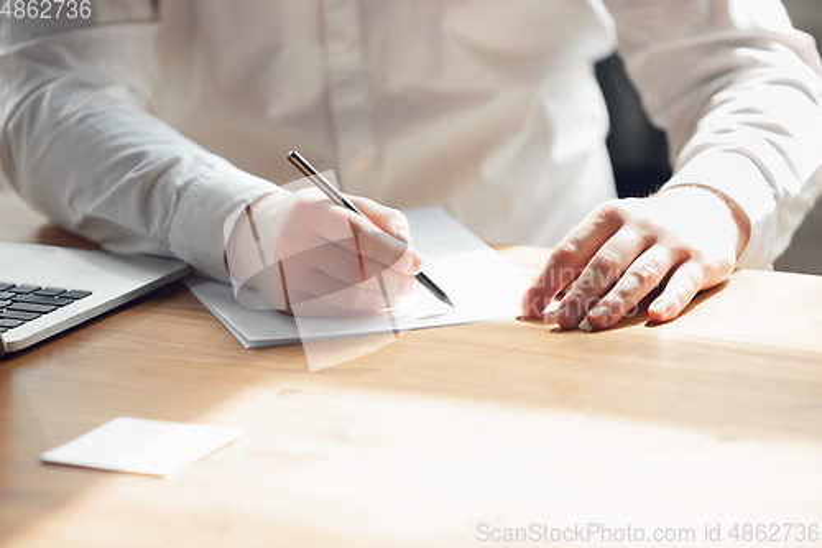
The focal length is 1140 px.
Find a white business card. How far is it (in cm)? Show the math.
Pixel: (142, 446)
Edges: (40, 456), (242, 433)
Size in pixels = sqrt((242 - 40)**2 + (456 - 433)**2) = 203 px
True size ~ 9.6 cm
Distance = focal length * true size / size in pixels = 1140 * 9.6 / 203 = 53.9 cm
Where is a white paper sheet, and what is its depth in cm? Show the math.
Pixel: (443, 267)
Edges: (222, 323), (518, 270)
Size in pixels = sqrt((518 - 222)**2 + (323 - 270)**2) = 301 px
True size ~ 18.8 cm
Distance = focal length * true size / size in pixels = 1140 * 18.8 / 301 = 71.2 cm
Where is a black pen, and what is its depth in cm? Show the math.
Pixel: (350, 206)
Edges: (290, 152), (452, 306)
Size in pixels = sqrt((452 - 290)**2 + (306 - 152)**2) = 224 px
True size ~ 12.9 cm
Distance = focal length * true size / size in pixels = 1140 * 12.9 / 224 = 65.7 cm
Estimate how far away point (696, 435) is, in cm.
53.6
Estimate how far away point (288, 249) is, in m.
0.673
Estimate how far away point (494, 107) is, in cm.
95.7
